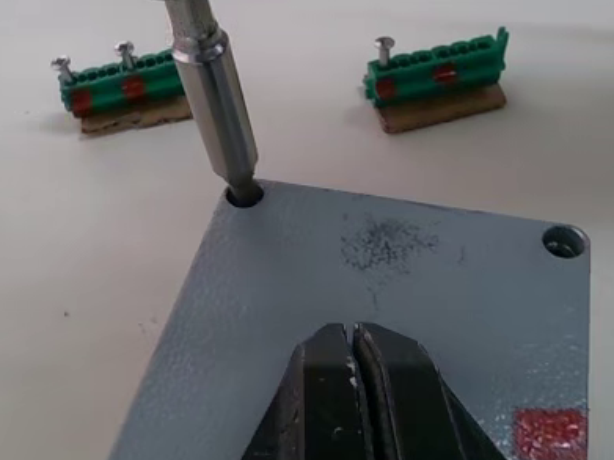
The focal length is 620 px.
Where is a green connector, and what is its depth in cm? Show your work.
Pixel: (459, 66)
Edge pixels: (365, 90), (504, 53)
Size in the image = √((504 − 365)² + (90 − 53)²) = 144 px
True size ≈ 4.8 cm
Distance = focal length × true size ÷ size in the image = 620 × 4.8 ÷ 144 = 20.7 cm
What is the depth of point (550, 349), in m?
0.10
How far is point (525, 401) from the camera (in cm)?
10.1
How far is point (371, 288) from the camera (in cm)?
11.0
